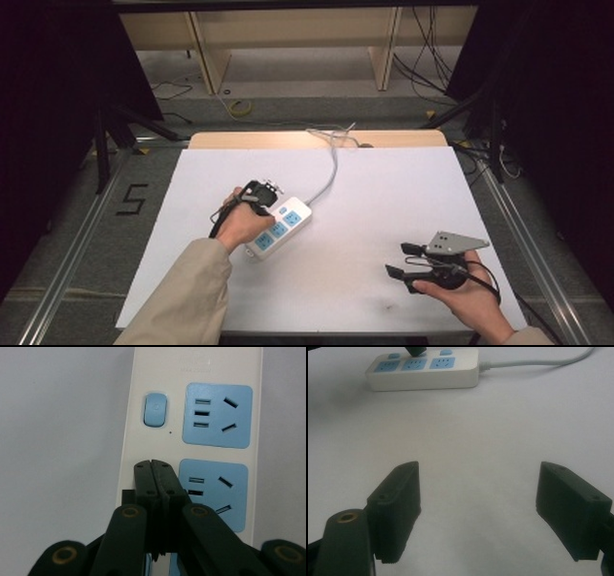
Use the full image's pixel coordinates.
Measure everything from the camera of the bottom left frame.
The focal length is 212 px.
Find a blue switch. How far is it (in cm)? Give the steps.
Location: (154, 408)
Edges: (153, 426), (156, 393)
Size in pixels = sqrt((156 - 153)^2 + (426 - 393)^2) = 33 px
True size ≈ 1.9 cm
Depth = focal length * true size / size in pixels = 212 * 1.9 / 33 = 12.2 cm
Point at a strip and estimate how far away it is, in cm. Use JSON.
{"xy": [137, 420], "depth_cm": 12.0}
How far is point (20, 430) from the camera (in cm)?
15.9
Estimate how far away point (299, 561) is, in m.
0.054
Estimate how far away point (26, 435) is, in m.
0.158
